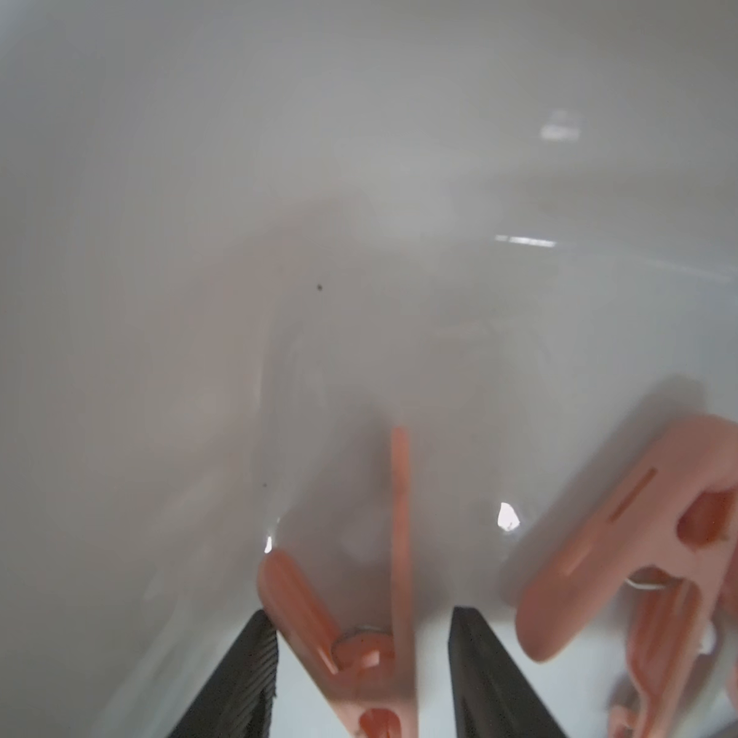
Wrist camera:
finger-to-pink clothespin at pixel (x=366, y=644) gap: 0.3 cm.
